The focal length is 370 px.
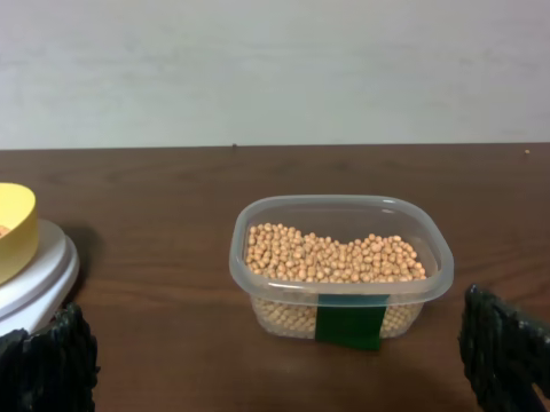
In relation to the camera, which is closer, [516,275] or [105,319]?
[105,319]

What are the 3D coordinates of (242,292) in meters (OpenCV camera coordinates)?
(-0.030, 0.078, 0.336)

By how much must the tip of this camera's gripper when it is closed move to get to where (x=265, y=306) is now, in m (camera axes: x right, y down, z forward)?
(-0.005, 0.038, 0.173)

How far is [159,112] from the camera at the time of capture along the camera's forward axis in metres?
0.584

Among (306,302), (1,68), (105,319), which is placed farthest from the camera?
(1,68)

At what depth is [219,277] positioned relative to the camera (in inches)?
13.88

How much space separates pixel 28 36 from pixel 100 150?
189 millimetres

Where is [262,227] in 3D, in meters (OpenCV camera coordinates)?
(-0.010, 0.018, 0.319)

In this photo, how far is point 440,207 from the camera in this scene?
0.455 m

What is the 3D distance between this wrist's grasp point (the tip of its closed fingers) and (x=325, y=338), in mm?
204

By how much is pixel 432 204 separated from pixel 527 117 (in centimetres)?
27.6

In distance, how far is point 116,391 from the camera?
0.839ft

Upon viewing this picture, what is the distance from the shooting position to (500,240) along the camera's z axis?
15.71 inches

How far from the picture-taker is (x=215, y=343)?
29.0 centimetres

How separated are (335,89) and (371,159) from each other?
12.0 cm

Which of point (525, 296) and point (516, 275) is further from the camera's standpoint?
point (516, 275)

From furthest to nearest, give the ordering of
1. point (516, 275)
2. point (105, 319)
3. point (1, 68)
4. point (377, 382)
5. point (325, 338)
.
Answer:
point (1, 68) > point (516, 275) > point (105, 319) > point (325, 338) > point (377, 382)

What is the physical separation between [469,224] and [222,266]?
27.9 centimetres

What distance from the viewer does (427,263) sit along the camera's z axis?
0.283 meters

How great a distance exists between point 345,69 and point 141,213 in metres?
0.355

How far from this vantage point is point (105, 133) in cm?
60.2

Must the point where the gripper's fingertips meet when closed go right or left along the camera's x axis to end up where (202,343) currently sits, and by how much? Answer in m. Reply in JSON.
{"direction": "left", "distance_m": 0.055}

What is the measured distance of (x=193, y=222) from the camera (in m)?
0.432

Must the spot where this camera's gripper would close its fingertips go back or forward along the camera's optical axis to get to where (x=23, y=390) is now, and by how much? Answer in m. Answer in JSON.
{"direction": "back", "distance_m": 0.026}

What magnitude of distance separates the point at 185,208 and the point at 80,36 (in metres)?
0.308

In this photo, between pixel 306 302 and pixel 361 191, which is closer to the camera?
pixel 306 302

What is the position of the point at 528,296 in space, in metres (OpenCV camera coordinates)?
(0.223, 0.080, 0.330)
